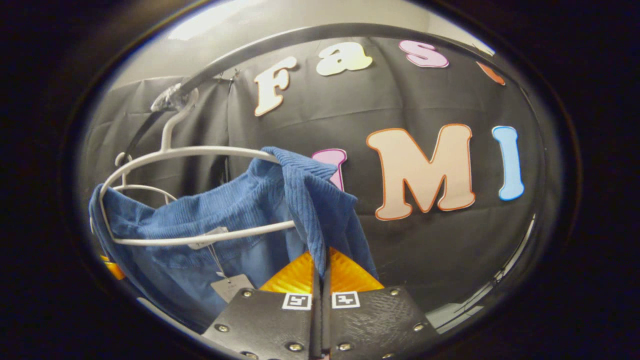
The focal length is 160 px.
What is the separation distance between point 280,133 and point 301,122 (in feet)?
0.330

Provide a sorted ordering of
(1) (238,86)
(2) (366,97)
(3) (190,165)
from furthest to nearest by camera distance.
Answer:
(1) (238,86) > (3) (190,165) > (2) (366,97)

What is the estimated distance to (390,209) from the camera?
0.444 metres

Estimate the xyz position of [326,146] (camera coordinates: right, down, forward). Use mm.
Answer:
(18, -139, 511)

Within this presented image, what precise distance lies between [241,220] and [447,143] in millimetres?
531

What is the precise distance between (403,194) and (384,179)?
0.253 feet

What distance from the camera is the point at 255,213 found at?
15.5 centimetres

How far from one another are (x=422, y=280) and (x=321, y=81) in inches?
37.40

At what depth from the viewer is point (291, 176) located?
0.381ft

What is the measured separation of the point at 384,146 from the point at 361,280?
42.4 cm

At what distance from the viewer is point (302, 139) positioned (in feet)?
1.799

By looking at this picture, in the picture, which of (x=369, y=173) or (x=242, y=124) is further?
(x=242, y=124)

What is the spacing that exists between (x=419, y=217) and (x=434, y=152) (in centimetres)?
22.4

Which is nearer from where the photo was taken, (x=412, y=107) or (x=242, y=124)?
(x=412, y=107)

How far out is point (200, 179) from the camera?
2.031 ft

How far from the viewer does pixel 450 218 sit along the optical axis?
1.199 feet

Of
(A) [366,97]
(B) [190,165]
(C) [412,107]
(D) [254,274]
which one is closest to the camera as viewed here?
(D) [254,274]

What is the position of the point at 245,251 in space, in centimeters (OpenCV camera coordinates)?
(-8.3, 8.4, 14.7)

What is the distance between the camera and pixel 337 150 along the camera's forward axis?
49.0 cm

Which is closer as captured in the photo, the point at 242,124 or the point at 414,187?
the point at 414,187

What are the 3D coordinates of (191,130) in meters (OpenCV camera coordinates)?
(-0.674, -0.315, 0.577)

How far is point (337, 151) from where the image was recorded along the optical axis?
0.489 metres

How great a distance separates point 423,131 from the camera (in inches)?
15.05
